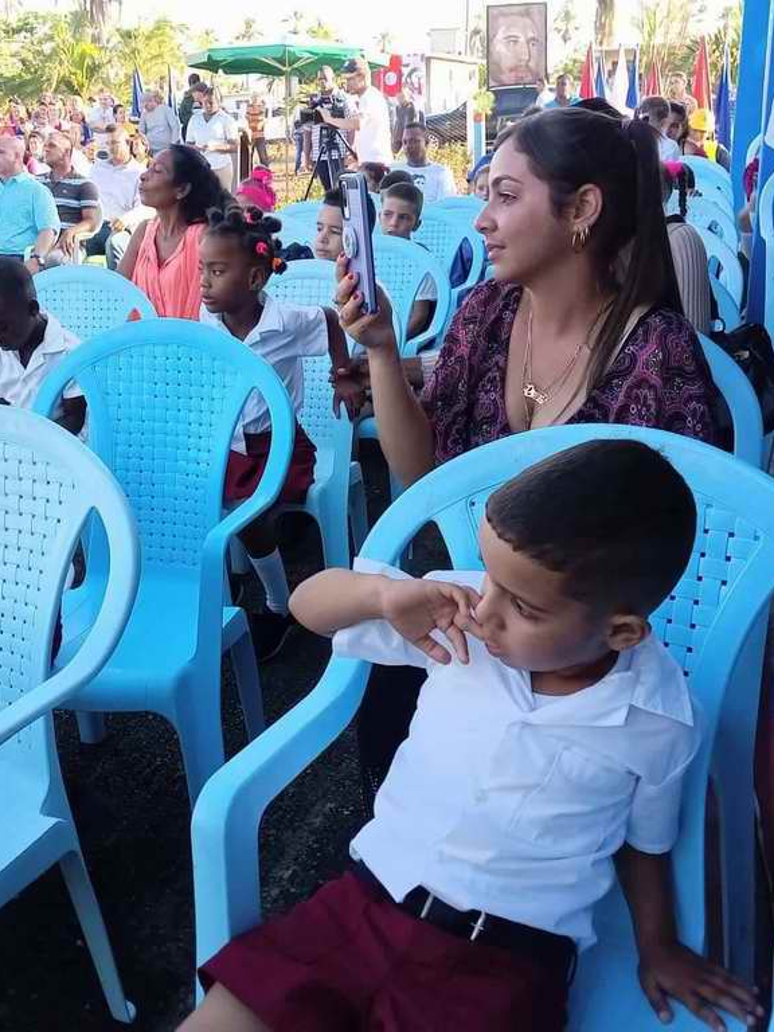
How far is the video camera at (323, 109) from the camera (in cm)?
653.5
